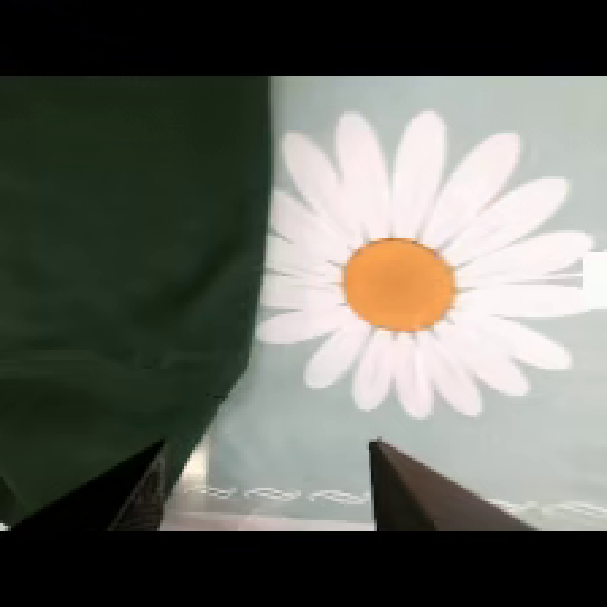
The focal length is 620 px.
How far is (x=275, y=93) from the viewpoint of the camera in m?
0.19

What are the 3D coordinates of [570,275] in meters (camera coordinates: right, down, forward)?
(0.099, -0.021, 0.202)

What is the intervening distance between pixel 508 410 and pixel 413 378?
38mm

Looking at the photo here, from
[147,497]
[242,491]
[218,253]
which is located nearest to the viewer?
[147,497]

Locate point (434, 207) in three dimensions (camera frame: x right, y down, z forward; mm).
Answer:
(55, -42, 200)

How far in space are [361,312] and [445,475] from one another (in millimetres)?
93

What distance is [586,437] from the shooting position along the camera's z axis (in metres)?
0.24

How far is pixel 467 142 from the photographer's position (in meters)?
0.18

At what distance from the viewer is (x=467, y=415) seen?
25.1 centimetres

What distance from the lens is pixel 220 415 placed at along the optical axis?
0.29 m

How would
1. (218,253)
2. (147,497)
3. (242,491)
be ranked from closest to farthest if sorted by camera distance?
1. (147,497)
2. (218,253)
3. (242,491)

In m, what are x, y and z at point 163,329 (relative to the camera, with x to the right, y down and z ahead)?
(-0.042, -0.004, 0.265)

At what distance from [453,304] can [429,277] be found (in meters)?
0.01

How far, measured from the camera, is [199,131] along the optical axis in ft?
0.67

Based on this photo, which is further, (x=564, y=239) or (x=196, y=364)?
(x=196, y=364)

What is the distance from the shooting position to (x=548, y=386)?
0.23 metres

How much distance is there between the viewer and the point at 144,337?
0.888 feet

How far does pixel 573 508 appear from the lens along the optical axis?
0.27m

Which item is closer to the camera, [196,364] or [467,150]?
[467,150]

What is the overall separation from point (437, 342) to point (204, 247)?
3.70 inches

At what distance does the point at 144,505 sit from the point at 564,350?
0.15m

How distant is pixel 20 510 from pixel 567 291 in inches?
12.76
